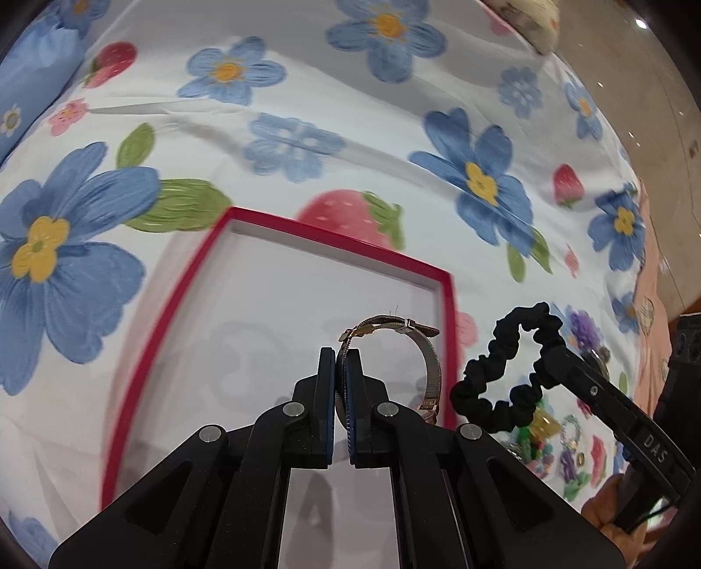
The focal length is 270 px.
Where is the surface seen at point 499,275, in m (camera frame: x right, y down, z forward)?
(0.206, -0.016, 0.301)

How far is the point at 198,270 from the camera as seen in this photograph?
192 millimetres

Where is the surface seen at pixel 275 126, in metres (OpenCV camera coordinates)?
(-0.072, -0.189, 0.269)

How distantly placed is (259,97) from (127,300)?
291 mm

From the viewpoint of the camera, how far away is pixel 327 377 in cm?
9.8

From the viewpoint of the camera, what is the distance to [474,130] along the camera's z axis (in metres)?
0.37

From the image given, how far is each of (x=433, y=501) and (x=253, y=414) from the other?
145 millimetres

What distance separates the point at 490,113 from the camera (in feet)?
1.13

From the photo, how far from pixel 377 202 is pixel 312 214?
0.07m

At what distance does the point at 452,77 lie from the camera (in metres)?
0.30

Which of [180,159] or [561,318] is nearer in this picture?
[180,159]

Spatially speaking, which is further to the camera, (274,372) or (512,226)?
(512,226)

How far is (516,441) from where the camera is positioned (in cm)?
19.6

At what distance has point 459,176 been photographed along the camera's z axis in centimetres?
37.2

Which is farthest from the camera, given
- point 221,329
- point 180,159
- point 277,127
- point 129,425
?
point 277,127

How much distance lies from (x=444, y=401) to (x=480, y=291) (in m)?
0.15

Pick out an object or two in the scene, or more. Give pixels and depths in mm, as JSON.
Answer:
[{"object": "watch", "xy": [394, 345], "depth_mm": 215}, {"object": "red box", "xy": [280, 244], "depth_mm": 233}]

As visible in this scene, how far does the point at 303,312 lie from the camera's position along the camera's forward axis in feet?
0.68
